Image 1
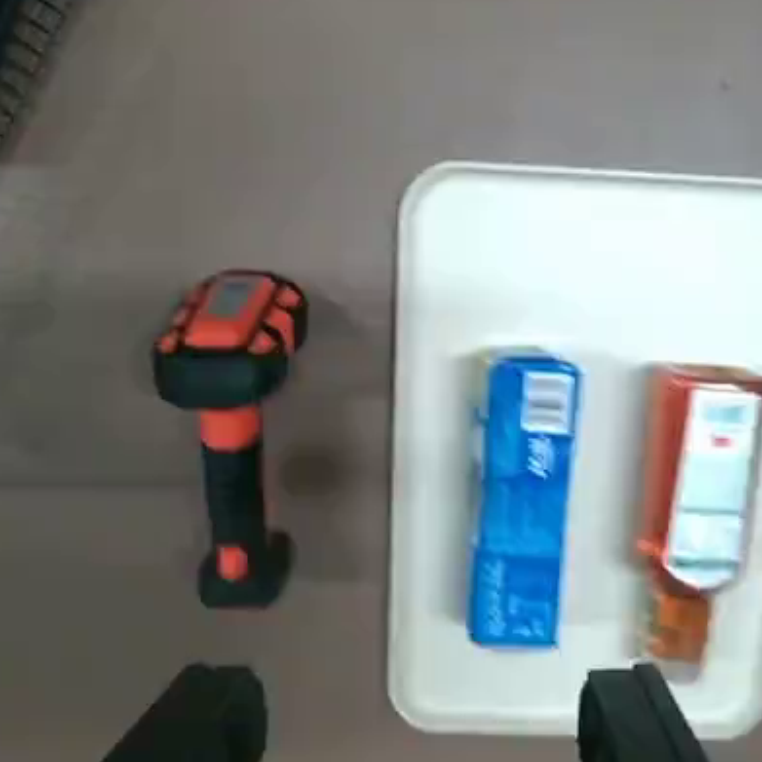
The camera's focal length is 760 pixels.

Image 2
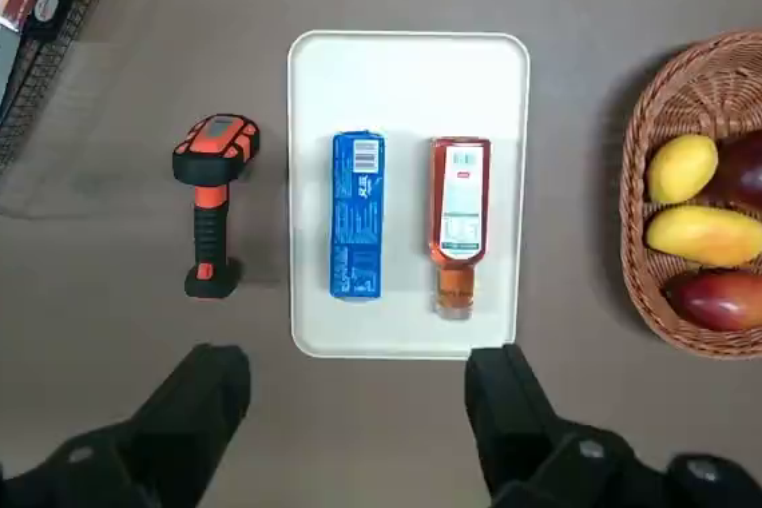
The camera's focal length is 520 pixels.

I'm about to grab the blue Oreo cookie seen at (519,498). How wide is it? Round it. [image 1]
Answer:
0.05 m
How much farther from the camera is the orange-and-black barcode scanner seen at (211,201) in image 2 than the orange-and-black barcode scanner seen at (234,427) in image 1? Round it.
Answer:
0.11 m
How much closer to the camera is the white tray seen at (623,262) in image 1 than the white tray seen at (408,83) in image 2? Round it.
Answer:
0.11 m
